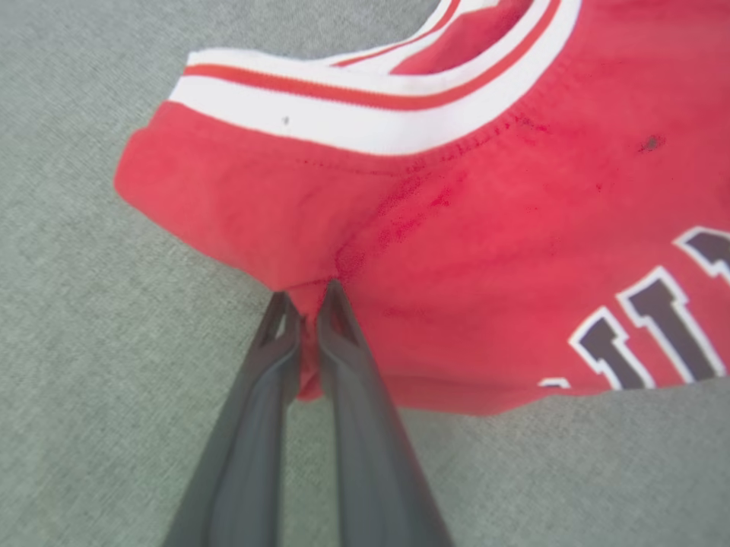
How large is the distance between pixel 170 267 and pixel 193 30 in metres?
0.108

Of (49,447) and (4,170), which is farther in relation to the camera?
(4,170)

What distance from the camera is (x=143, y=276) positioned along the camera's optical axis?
0.130 meters

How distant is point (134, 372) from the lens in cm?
12.4

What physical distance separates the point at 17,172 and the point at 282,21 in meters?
0.130

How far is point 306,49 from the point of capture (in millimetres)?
150

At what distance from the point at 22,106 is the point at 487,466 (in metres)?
0.238

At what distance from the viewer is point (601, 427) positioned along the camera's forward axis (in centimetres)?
13.4

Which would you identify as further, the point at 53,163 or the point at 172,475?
the point at 53,163

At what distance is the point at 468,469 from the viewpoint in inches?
4.99

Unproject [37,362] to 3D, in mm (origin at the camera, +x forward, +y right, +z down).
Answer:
(122, -119, 33)

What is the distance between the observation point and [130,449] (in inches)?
4.68

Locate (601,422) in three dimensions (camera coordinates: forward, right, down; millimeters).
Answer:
(135, 80, 51)

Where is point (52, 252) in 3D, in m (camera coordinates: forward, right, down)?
(0.130, -0.121, -0.008)

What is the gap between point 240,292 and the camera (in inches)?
5.14

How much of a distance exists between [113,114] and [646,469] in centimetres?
24.4

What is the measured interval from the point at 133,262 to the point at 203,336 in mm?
40

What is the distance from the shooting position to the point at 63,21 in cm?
15.6

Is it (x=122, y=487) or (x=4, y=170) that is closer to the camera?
(x=122, y=487)

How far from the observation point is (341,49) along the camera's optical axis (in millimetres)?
150

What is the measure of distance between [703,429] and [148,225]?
217 mm
